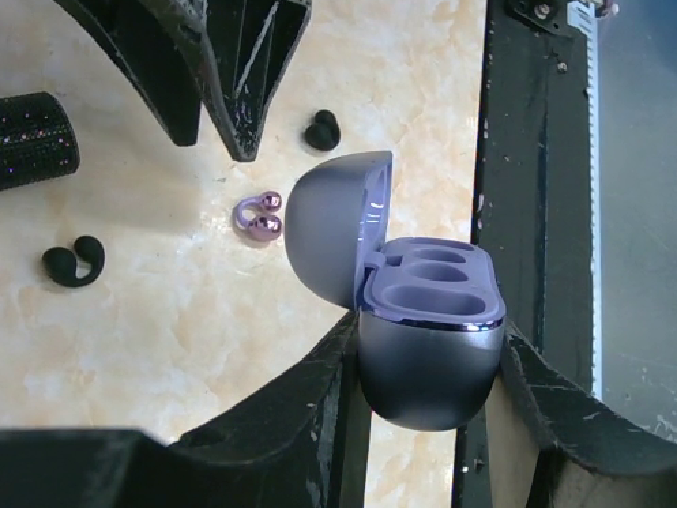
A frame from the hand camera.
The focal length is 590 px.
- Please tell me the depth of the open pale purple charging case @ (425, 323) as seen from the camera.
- That's 3.9in.
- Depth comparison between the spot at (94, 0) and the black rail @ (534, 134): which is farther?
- The black rail @ (534, 134), it's more distant.
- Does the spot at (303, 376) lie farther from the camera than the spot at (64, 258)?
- No
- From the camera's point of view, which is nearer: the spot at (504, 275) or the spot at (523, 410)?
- Should be the spot at (523, 410).
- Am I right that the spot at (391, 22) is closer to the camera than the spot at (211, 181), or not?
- No
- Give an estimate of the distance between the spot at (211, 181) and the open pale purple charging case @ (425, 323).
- Just about 10.6in.
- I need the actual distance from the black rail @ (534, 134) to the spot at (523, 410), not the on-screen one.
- About 17.0in apart.
